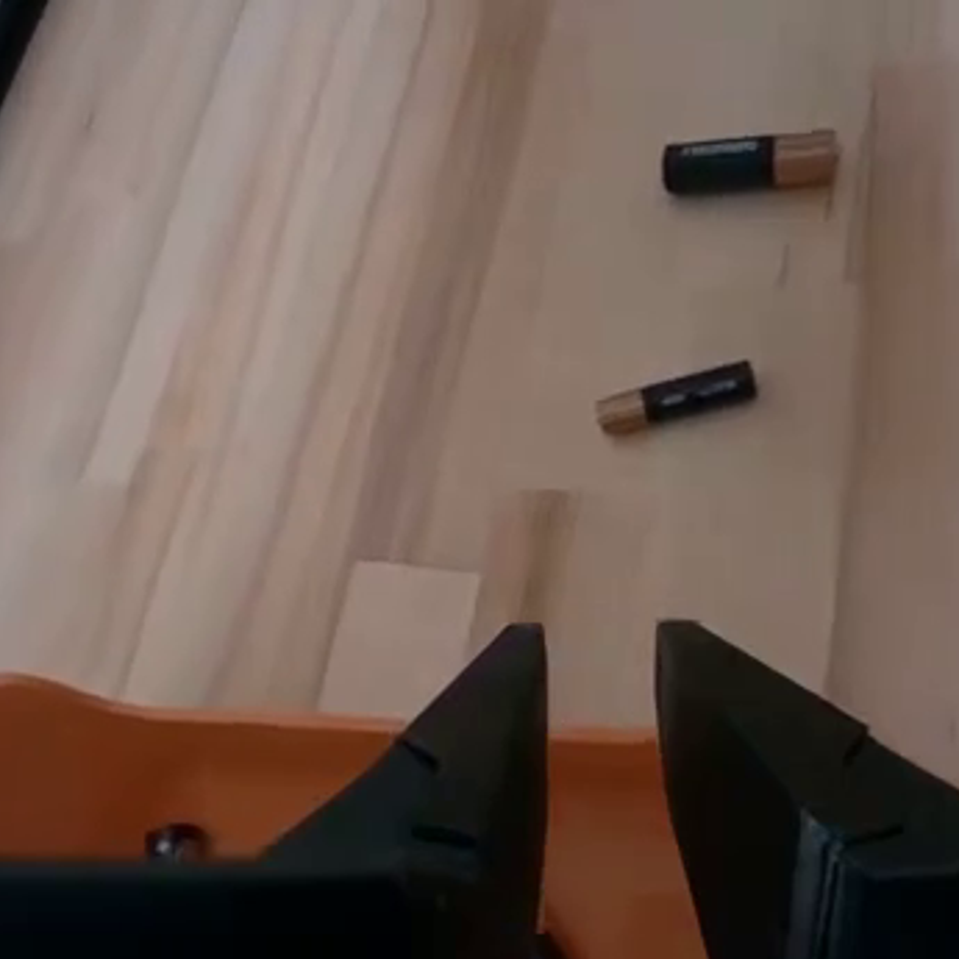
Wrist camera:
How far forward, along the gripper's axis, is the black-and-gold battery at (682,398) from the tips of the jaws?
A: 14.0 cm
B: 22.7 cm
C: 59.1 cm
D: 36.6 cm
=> A
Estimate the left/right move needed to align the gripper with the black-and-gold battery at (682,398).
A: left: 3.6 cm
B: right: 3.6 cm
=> B
